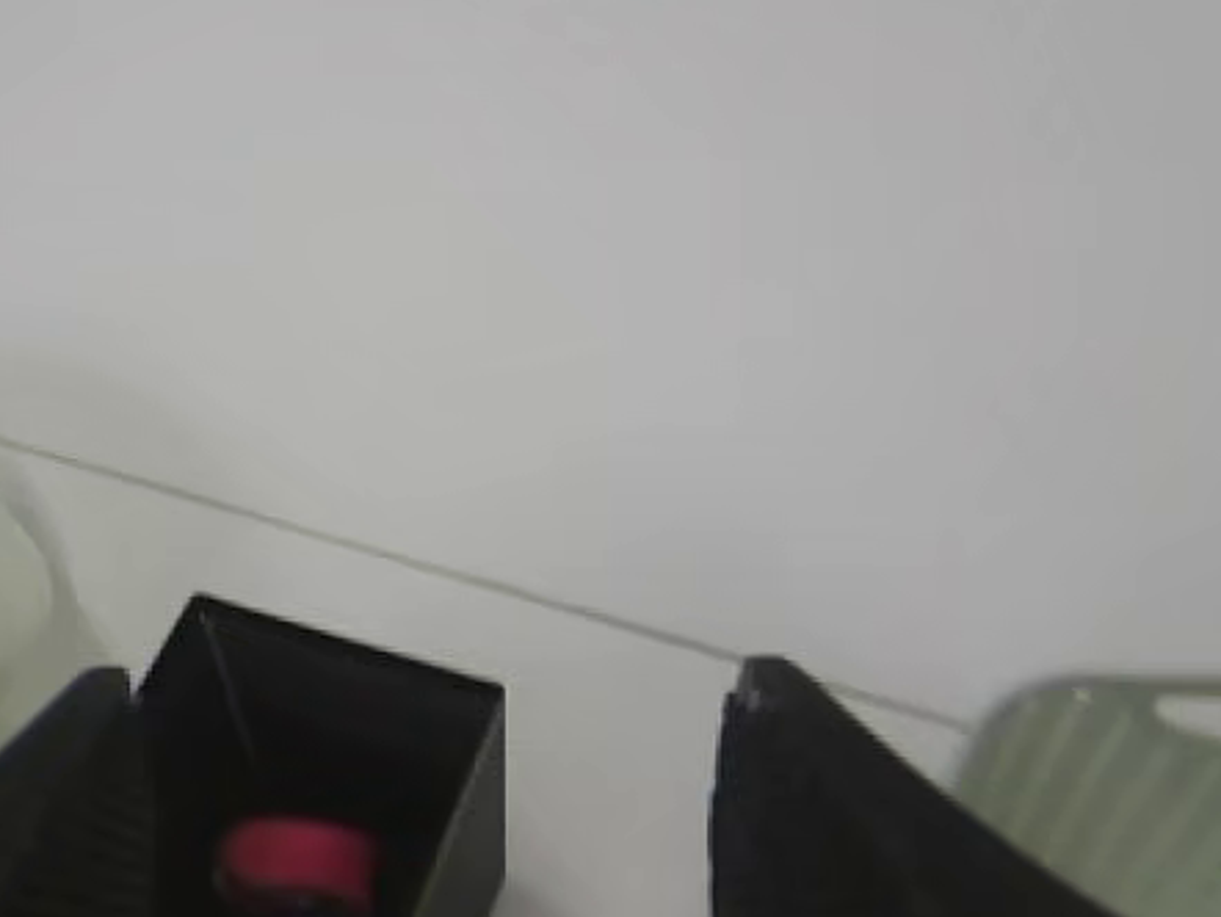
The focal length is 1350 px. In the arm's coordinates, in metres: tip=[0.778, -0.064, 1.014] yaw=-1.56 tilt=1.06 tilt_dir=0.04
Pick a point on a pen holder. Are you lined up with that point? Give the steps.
Pen holder: at (321, 899)
Where the gripper would land if lowered straight down: below the image
Error right in the image ≈ -0.030 m
Error up in the image ≈ 0.042 m
Image right, in the arm's axes = (cos(yaw), sin(yaw)) = (cos(-1.56), sin(-1.56)) = (0.011, -1.000)
Image up, in the arm's axes = (-sin(yaw), cos(yaw)) = (1.000, 0.011)
Move = error right · image right + error up · image up = -0.030 · (0.011, -1.000) + 0.042 · (1.000, 0.011) = (0.042, 0.030) m
New position = tip + move = (0.778, -0.064) + (0.042, 0.030) = (0.820, -0.034) m
Length of the move = √(0.042² + 0.030²) = 0.052 m
Lined up (within 0.02 m)? 0.052 ≥ 0.02, so no
